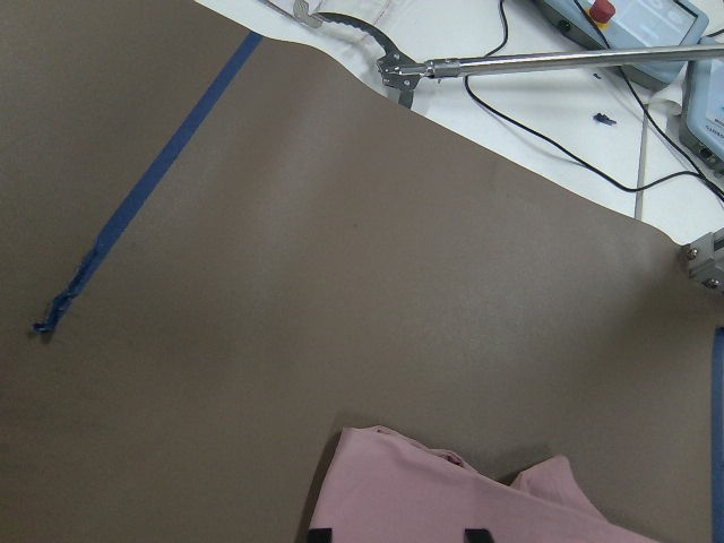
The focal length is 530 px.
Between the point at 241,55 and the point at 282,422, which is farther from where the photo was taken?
the point at 241,55

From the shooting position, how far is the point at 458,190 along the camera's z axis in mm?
374

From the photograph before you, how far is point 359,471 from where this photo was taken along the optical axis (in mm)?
272

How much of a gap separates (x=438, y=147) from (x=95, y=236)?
23.6 centimetres

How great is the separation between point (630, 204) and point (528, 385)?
0.350m

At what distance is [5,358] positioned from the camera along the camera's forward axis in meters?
0.247

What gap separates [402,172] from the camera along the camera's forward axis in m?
0.366

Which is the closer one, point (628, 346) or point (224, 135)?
point (224, 135)

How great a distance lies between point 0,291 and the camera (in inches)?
10.18

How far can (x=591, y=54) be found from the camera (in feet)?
1.898

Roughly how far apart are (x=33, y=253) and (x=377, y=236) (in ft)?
0.629

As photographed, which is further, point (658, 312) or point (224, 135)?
point (658, 312)

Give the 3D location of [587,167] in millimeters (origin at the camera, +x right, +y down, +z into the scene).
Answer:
(250, -118, 583)

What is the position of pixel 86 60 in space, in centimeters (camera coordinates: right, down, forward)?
(-17.3, -13.4, 32.9)

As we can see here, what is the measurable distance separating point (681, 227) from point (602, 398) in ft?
1.139

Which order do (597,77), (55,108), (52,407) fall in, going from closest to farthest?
1. (52,407)
2. (55,108)
3. (597,77)

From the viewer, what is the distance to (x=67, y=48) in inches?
12.95

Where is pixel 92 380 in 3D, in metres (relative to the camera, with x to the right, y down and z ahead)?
(-0.131, 0.051, 0.254)

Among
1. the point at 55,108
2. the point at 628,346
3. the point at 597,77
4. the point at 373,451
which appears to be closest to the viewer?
the point at 373,451

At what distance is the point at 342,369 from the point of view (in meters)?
0.294

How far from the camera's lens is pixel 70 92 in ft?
1.039

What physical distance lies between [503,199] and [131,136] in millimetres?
252

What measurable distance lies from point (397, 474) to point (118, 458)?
13.7cm
